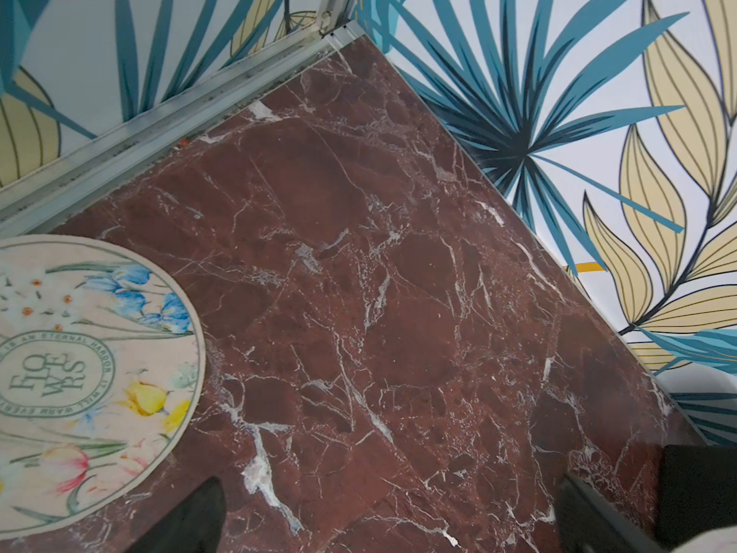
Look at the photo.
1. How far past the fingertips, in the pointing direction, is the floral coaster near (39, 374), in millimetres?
111 millimetres
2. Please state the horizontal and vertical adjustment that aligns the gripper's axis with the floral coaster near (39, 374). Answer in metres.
0.227 metres left; 0.052 metres down
